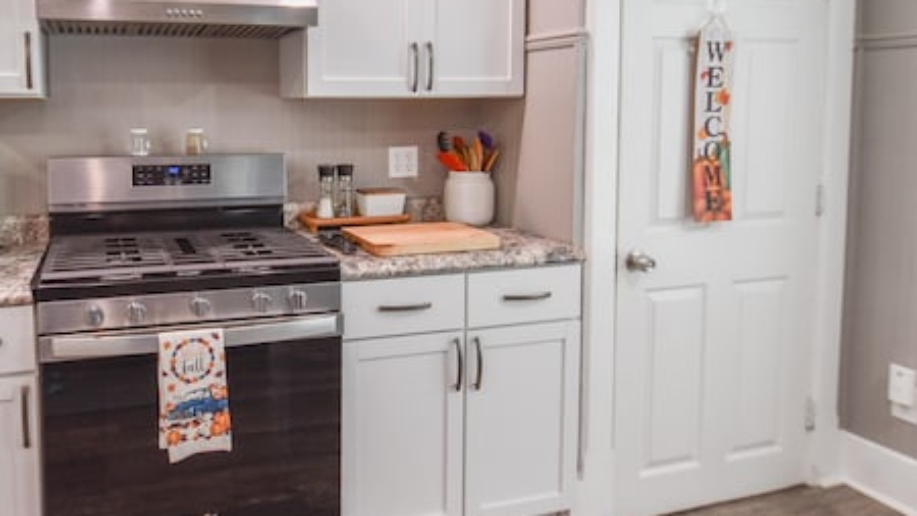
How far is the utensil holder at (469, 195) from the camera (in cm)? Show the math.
Edges: (469, 171), (469, 225)
Physical size ≈ 19.4 cm
Size in pixels = 225 - 171 = 54 px
Focal length ≈ 800 px
Depth = focal length × physical size / size in pixels = 800 × 19.4 / 54 = 287.4 cm
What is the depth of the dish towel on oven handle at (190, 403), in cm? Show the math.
Edges: (189, 329), (197, 455)
Physical size ≈ 31.7 cm
Size in pixels = √((197 - 189)² + (455 - 329)²) = 126 px
Depth = focal length × physical size / size in pixels = 800 × 31.7 / 126 = 201.3 cm
